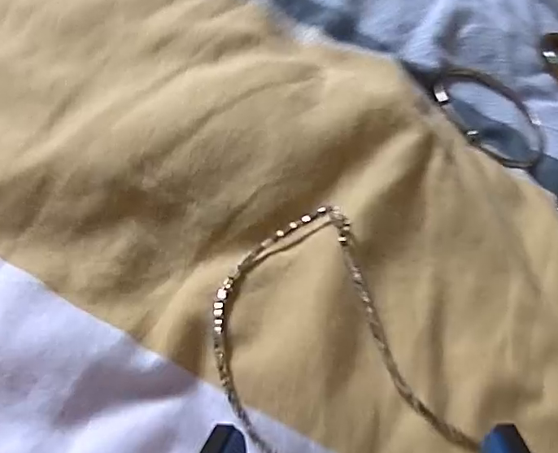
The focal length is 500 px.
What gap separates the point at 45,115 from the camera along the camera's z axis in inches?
6.89

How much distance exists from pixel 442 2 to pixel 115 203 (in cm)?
23.8

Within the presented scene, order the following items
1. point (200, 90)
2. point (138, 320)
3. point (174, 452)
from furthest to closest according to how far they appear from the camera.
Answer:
point (200, 90) → point (138, 320) → point (174, 452)

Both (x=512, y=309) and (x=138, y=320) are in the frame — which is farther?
(x=512, y=309)

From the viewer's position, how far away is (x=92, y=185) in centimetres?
16.2

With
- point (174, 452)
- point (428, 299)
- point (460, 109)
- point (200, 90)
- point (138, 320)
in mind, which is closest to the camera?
point (174, 452)

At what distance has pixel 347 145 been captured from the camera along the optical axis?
18.9cm

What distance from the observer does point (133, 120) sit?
177 mm

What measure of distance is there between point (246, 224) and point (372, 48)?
0.423ft

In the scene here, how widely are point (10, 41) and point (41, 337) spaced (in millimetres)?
142

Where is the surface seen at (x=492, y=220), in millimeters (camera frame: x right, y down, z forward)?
(88, -4, 194)

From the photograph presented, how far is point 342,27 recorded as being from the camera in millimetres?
244

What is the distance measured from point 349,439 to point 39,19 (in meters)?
0.223

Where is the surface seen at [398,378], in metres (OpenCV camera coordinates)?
(0.038, 0.048, 0.151)

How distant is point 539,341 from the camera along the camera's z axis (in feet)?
0.557

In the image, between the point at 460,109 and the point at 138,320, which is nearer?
the point at 138,320

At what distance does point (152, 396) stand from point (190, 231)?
0.182 ft

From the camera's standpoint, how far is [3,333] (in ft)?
0.424

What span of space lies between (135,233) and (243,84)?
7.4cm

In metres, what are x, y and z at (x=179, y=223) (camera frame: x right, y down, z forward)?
(-0.033, -0.002, 0.165)

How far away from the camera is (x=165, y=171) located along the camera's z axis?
169 millimetres

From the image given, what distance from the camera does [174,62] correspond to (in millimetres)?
202

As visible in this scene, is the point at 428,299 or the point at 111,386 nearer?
the point at 111,386
